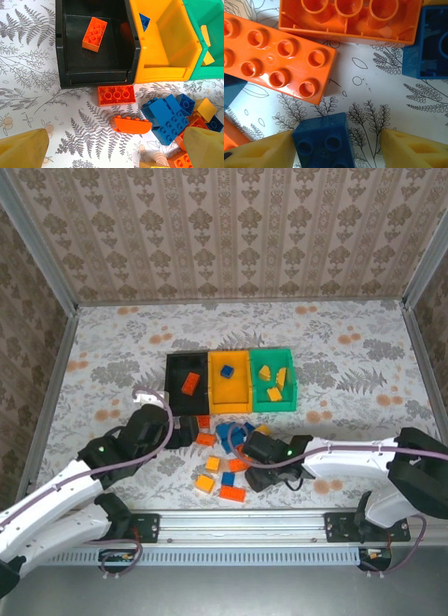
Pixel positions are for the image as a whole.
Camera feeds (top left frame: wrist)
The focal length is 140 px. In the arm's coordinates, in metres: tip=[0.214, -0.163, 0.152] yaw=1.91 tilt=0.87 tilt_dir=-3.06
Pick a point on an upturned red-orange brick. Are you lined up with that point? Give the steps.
Upturned red-orange brick: pixel (117, 95)
Going straight down, the gripper lands at: (90, 137)
Gap right in the picture ≈ 0.039 m
Gap up in the picture ≈ 0.067 m
Picture right, in the arm's axes = (cos(yaw), sin(yaw)) = (cos(1.91), sin(1.91)) = (-0.333, 0.943)
Picture up, in the arm's axes = (-sin(yaw), cos(yaw)) = (-0.943, -0.333)
Move = gap right × picture right + gap up × picture up = 0.039 × (-0.333, 0.943) + 0.067 × (-0.943, -0.333) = (-0.076, 0.014) m
Target = tip + move = (0.214, -0.163) + (-0.076, 0.014) = (0.138, -0.149) m
Distance to move = √((-0.076)² + 0.014²) = 0.077 m
Lined up (within 0.02 m)? 0.077 ≥ 0.02, so no
